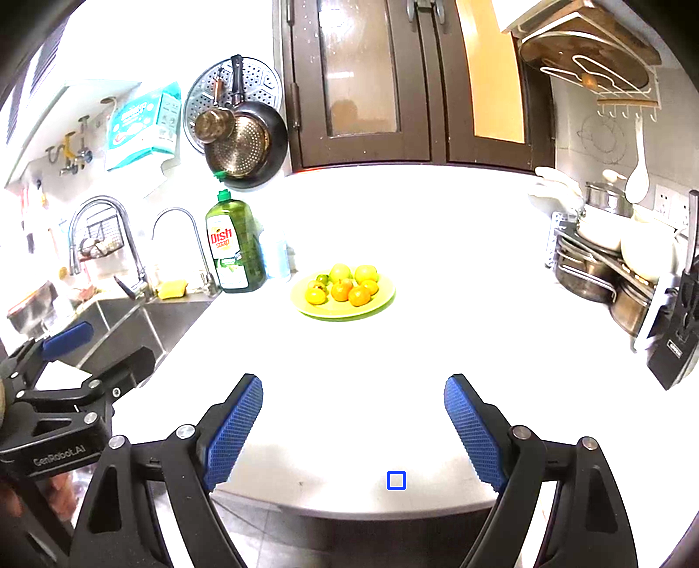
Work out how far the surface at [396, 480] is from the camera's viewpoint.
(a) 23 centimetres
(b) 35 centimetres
(a) 23 centimetres

